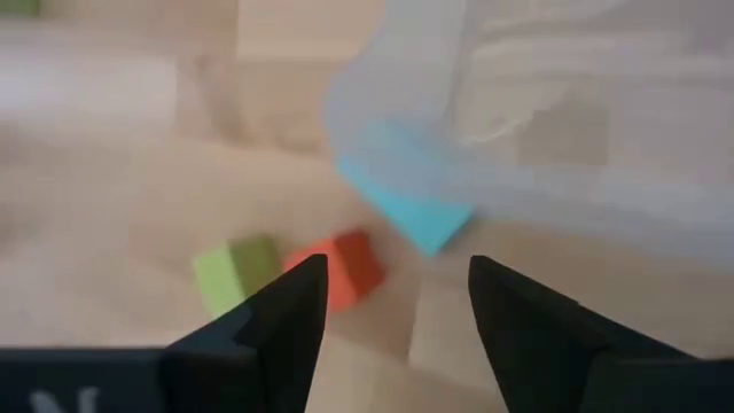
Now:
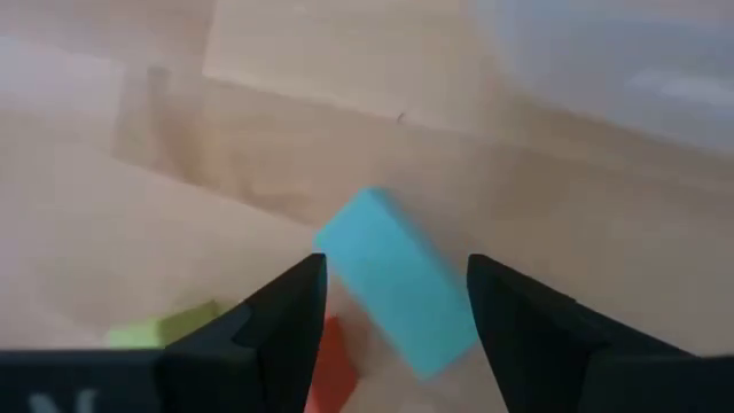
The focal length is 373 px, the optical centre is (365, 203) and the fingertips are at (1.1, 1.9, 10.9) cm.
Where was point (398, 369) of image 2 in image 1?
[413, 257]
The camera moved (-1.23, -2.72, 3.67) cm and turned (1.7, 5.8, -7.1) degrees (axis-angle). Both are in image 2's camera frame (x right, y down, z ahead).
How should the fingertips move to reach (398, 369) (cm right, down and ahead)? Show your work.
Match in image 1: (413, 257)
Lens distortion: small
Corrected for the turn = (413, 257) rotated by (-1.7, -5.8, 7.1) degrees = (368, 271)
Disparity in y = 271 - 369 = -98 px
Pixels from centre = 271 - 203 = 68 px
Depth = (focal length * move down - pixels from centre * move ahead) / disparity = (373 * (-2.72) - 68 * 3.67) / (-98) = (-1014.56 - 249.56) / (-98) = -1264.12 / (-98) = 12.9 cm
Right of the camera = (x - centre x) * depth / focal length = (398 - 365) * 12.9 / 373 = 1.1 cm
Down from the camera = (y - centre y) * depth / focal length = (369 - 203) * 12.9 / 373 = 5.7 cm
From the fingertips = (right, down, depth) - fingertips = (1.1, 5.7, 12.9) - (1.1, 1.9, 10.9) = (0.0, 3.8, 2.0) cm
Between the fingers? no
